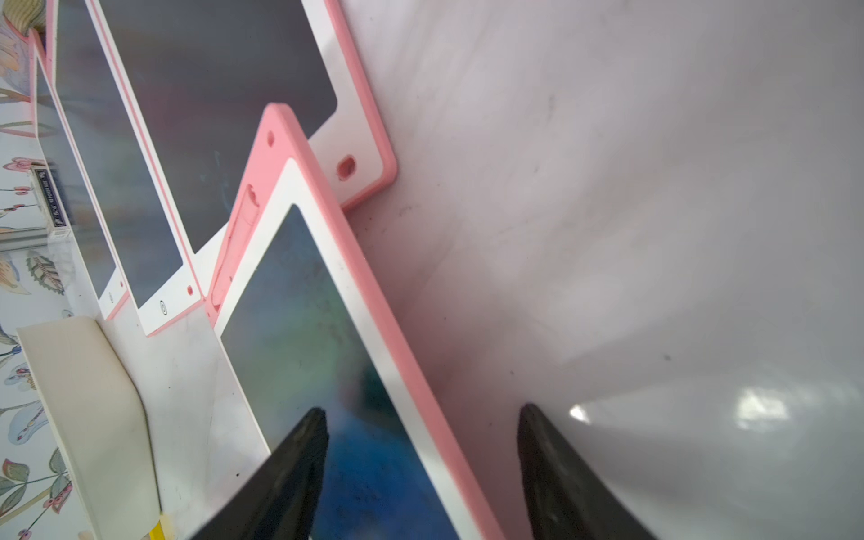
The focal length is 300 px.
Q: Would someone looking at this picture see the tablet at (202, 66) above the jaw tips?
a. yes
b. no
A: a.
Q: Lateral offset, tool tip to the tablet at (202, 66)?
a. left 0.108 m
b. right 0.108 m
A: a.
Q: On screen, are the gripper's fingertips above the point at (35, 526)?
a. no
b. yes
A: b.
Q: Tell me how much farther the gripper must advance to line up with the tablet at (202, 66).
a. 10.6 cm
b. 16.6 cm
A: a.
